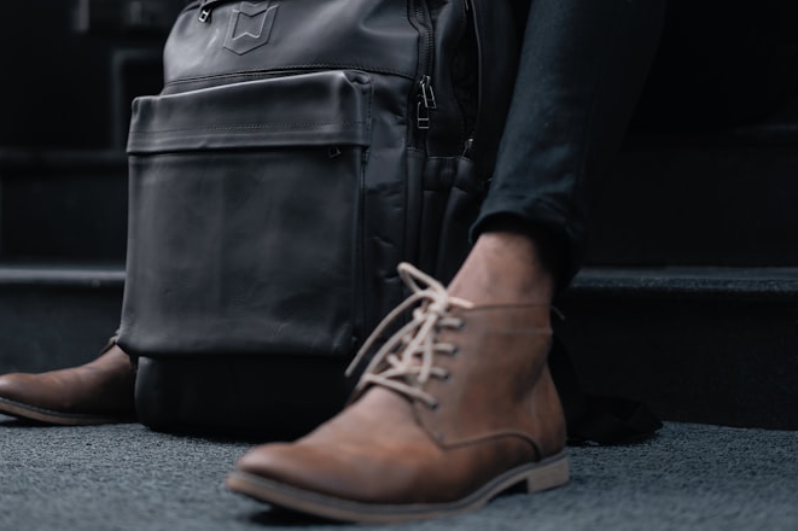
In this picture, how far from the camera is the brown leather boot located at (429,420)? ~1.35 m.
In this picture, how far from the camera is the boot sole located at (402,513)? ~1.31 m.
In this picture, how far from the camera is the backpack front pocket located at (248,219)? ~1.56 m.
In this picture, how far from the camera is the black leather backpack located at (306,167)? ~1.54 m.
